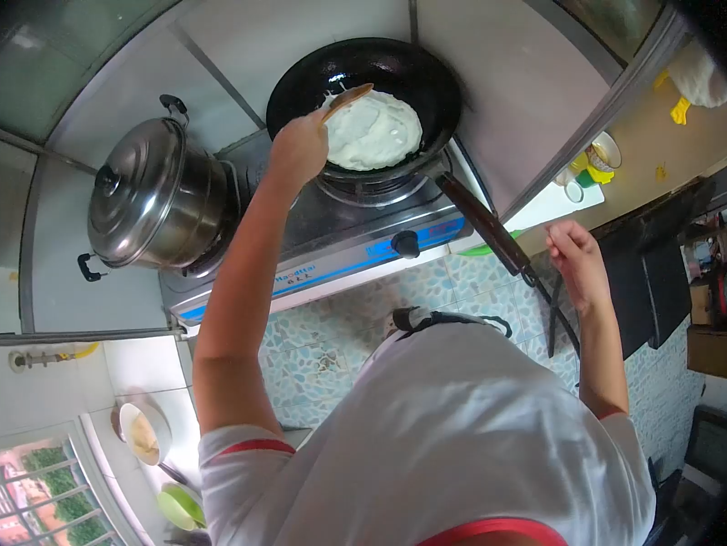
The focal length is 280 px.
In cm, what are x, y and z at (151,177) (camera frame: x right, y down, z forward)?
(-30.2, -14.3, 30.4)

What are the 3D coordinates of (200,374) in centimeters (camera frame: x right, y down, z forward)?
(-16.2, 10.1, 23.5)

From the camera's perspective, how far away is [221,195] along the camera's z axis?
0.47 m

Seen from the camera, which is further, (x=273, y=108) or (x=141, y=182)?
(x=273, y=108)

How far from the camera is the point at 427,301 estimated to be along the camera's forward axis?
51.48 inches

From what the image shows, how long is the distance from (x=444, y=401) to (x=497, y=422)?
5.4 centimetres

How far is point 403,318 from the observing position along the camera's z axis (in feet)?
1.49

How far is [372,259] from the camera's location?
532 mm

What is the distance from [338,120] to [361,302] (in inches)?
37.73

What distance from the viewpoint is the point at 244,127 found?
0.61m

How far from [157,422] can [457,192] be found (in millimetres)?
877

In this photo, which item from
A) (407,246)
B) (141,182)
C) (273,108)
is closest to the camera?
(141,182)

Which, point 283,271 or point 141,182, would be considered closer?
point 141,182

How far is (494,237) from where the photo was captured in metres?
0.32

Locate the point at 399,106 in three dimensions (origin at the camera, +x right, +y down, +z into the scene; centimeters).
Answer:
(7.2, -31.3, 46.1)

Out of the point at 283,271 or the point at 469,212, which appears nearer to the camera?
the point at 469,212

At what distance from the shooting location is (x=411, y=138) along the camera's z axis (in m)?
0.45

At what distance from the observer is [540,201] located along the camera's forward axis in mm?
556

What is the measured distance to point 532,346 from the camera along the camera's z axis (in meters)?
1.18

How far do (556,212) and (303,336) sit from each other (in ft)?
3.98

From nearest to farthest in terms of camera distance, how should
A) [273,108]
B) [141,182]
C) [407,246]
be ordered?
1. [141,182]
2. [273,108]
3. [407,246]

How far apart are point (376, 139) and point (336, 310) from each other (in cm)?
99.4

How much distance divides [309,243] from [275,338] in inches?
38.53
